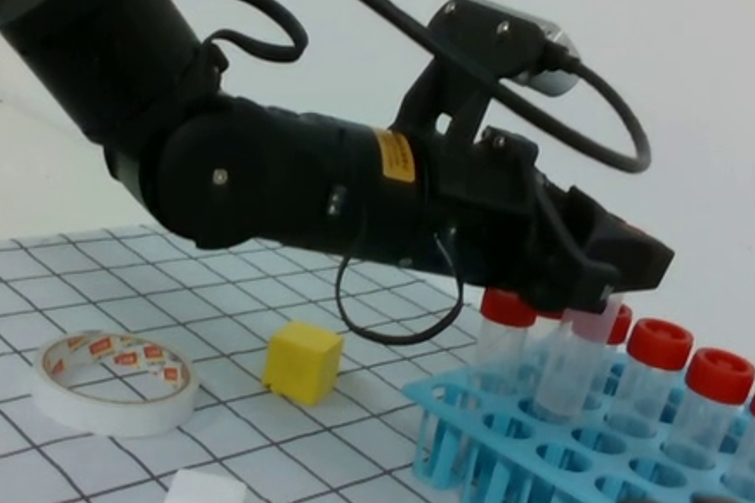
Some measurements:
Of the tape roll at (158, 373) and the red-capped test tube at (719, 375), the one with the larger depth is the tape roll.
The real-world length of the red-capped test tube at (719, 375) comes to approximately 5.7cm.
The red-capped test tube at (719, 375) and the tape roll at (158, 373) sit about 29.8cm from each other.
